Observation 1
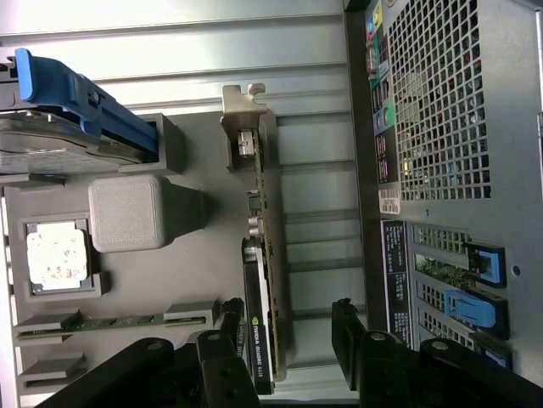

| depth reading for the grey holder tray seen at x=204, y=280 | 26.7 centimeters |
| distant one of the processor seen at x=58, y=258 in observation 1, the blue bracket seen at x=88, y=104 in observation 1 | The processor |
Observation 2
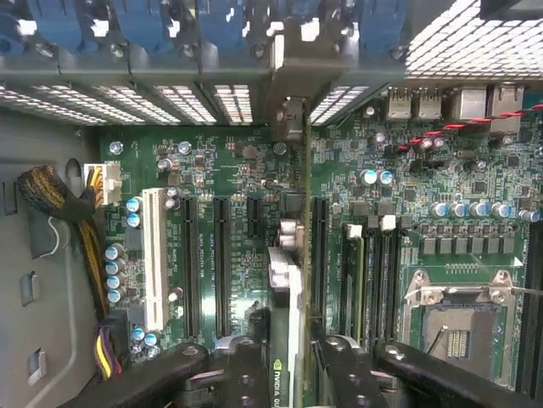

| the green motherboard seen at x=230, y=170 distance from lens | 20.8 centimeters |
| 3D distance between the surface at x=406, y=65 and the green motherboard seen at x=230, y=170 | 12.8 centimeters |
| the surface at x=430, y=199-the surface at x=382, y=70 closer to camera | The surface at x=382, y=70 |
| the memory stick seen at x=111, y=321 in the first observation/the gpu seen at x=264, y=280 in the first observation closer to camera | The gpu |
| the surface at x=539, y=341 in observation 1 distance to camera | 11.2 centimeters |
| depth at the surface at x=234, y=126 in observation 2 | 20.5 centimeters |
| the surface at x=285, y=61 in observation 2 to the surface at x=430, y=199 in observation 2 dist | 15.7 centimeters |
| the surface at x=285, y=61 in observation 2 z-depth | 9.6 centimeters |
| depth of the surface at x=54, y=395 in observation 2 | 16.8 centimeters |
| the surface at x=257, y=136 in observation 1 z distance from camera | 18.7 centimeters |
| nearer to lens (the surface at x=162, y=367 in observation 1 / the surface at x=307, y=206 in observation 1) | The surface at x=162, y=367 in observation 1 |
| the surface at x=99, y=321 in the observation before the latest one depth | 25.6 centimeters |
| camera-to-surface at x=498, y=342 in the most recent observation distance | 22.4 centimeters |
